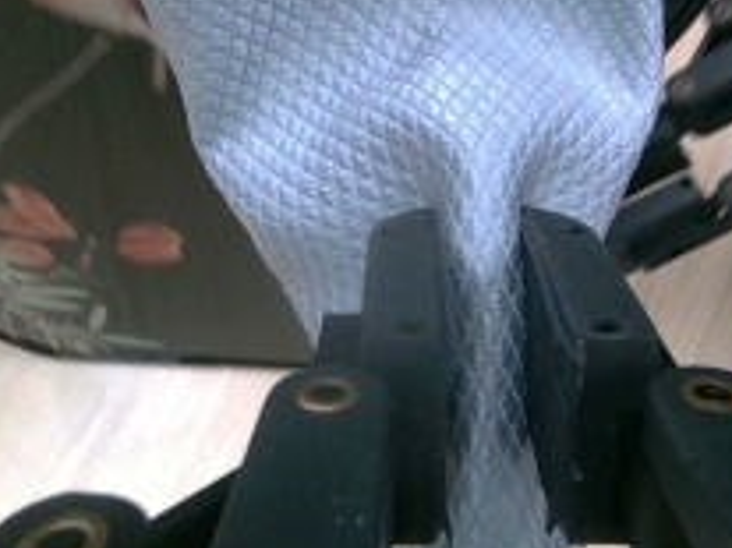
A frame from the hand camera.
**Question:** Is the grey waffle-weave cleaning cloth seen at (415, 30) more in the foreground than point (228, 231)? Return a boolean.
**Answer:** true

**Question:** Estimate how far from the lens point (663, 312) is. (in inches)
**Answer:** approximately 10.9 in

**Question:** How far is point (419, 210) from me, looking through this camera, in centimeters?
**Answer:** approximately 9.4 cm

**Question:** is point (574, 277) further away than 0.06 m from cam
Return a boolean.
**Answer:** true

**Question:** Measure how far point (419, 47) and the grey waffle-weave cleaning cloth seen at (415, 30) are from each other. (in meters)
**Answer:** approximately 0.002 m

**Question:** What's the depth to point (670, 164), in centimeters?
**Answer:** approximately 18.8 cm

